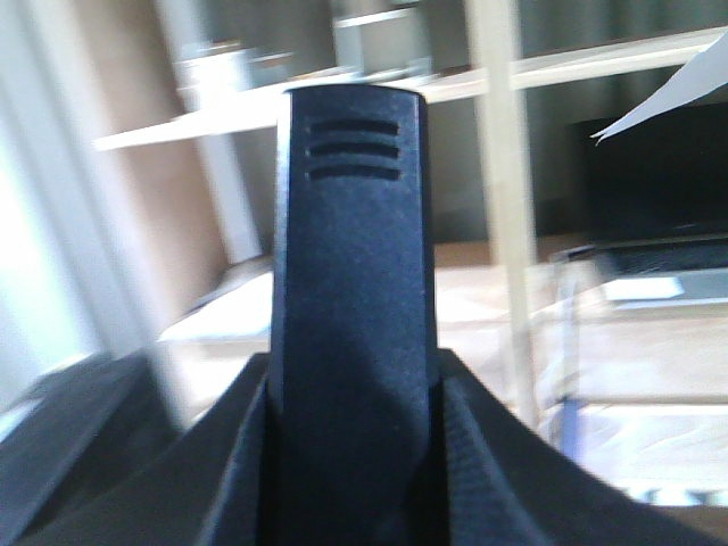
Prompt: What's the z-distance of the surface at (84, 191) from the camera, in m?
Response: 1.242 m.

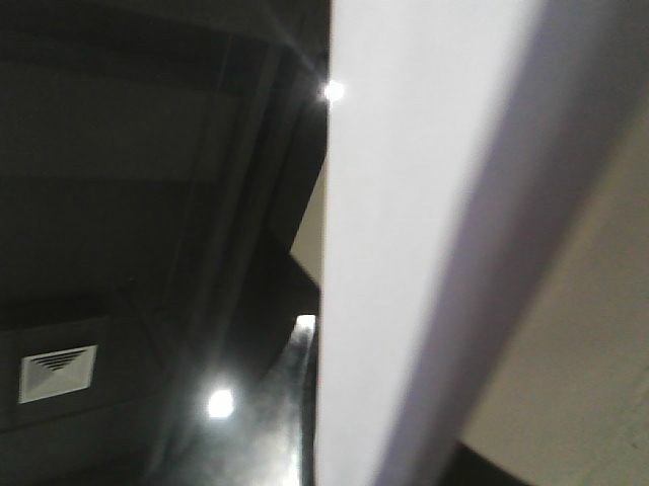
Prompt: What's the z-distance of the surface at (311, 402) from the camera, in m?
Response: 0.079 m.

